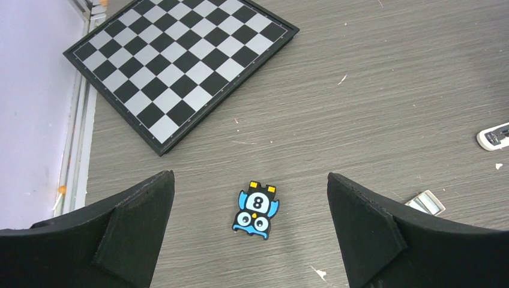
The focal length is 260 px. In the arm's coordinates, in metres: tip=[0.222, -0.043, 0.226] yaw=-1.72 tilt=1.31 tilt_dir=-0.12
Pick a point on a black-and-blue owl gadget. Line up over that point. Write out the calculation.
Black-and-blue owl gadget: pixel (256, 210)
Spot straight below the gripper: (267, 224)
Offset right in the picture: about -0.014 m
Offset up in the picture: about 0.018 m
Picture right, in the arm's axes = (cos(yaw), sin(yaw)) = (cos(-1.72), sin(-1.72)) = (-0.149, -0.989)
Picture up, in the arm's axes = (-sin(yaw), cos(yaw)) = (0.989, -0.149)
Move = offset right * picture right + offset up * picture up = -0.014 * (-0.149, -0.989) + 0.018 * (0.989, -0.149) = (0.020, 0.011) m
Goal = tip + move = (0.222, -0.043) + (0.020, 0.011) = (0.242, -0.032) m
Distance to move = sqrt(0.020^2 + 0.011^2) = 0.023 m
Lined up before moving (within 0.02 m)? 0.023 >= 0.02, so no
